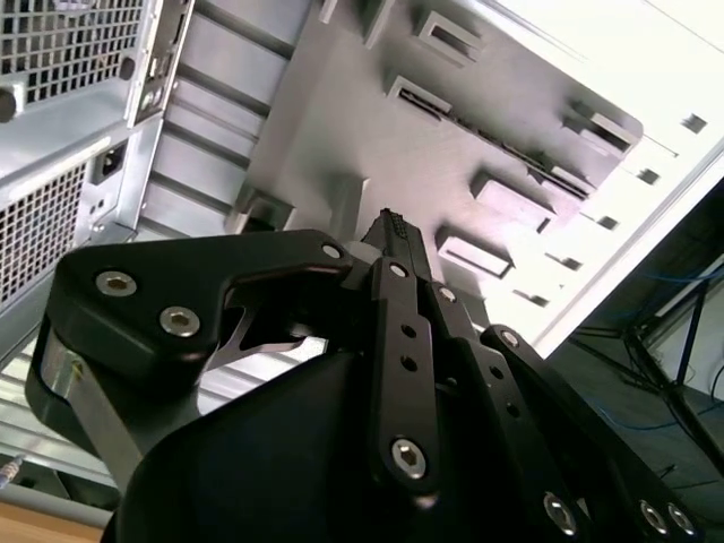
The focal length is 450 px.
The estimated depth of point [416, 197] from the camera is 31.0cm.
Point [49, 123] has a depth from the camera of 17.0cm.
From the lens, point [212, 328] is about 7.8cm away.
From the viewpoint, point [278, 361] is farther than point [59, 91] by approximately 24.6cm.
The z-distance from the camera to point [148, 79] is 24.4cm.
